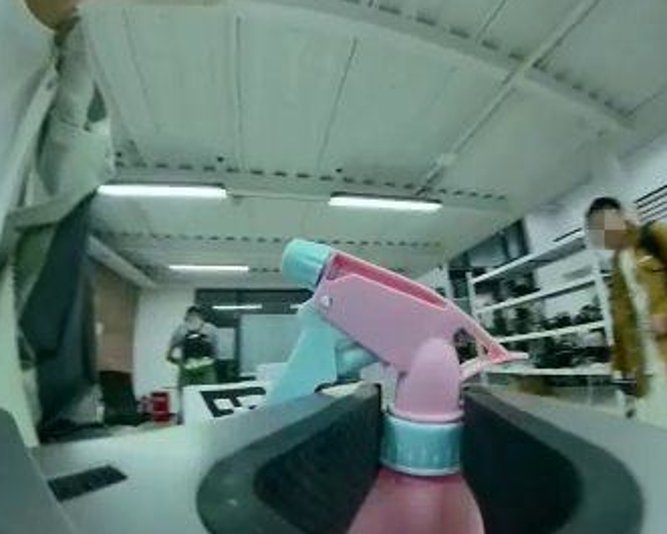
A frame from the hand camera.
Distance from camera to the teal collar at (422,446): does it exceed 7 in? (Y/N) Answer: N.
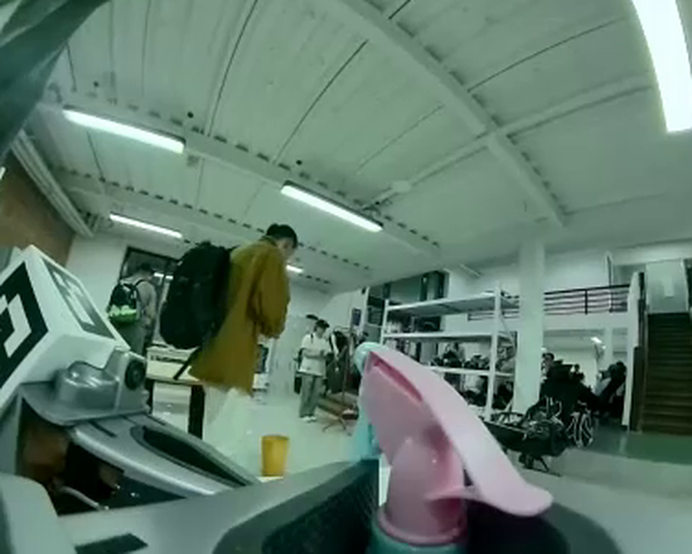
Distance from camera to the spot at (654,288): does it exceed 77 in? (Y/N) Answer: Y.
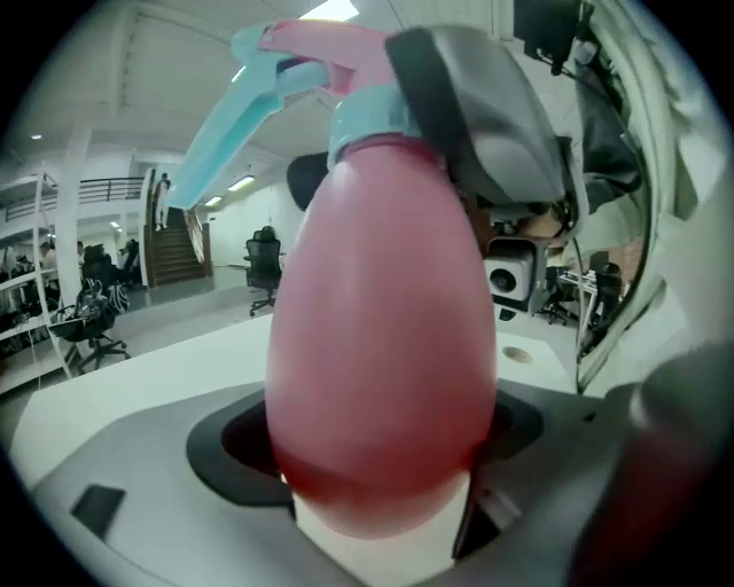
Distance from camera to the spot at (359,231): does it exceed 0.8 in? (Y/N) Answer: Y.
